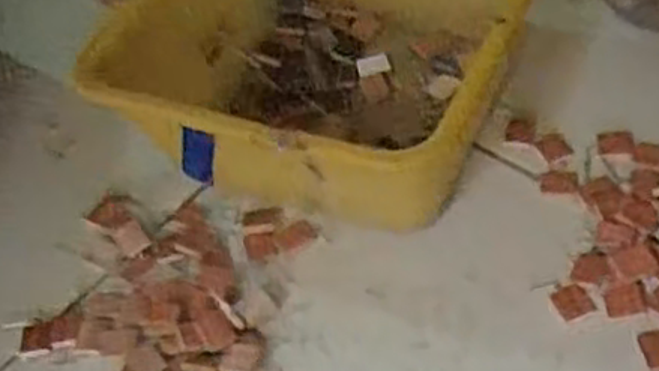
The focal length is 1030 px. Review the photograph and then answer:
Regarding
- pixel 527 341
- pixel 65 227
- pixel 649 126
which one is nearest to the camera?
pixel 527 341

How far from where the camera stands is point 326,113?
76.4 centimetres

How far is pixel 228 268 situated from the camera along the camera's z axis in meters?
0.702

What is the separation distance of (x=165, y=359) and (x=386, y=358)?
142 millimetres

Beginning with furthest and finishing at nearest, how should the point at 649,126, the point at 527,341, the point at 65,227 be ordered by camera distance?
1. the point at 65,227
2. the point at 649,126
3. the point at 527,341

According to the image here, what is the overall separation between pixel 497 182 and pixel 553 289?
92 millimetres

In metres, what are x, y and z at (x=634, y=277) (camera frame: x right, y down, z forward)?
(0.189, 0.057, 0.635)

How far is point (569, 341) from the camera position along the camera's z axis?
24.30 inches

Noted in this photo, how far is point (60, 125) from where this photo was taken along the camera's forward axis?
32.82 inches

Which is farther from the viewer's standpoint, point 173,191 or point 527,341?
point 173,191

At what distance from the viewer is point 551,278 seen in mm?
644

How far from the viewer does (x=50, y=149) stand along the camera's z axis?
82.1cm

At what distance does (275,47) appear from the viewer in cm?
81.6

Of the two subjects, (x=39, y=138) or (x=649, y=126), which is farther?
(x=39, y=138)

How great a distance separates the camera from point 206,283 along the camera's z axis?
27.47 inches

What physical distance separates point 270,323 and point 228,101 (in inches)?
7.36

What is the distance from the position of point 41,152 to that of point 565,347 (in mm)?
437

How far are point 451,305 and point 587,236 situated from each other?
0.101 metres

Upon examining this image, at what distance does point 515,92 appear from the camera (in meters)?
0.740

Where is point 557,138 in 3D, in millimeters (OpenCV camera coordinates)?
(160, -33, 718)

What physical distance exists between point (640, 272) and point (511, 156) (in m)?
0.126

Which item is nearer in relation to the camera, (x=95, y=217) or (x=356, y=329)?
(x=356, y=329)

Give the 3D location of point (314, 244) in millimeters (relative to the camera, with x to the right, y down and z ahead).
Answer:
(-10, 39, 693)
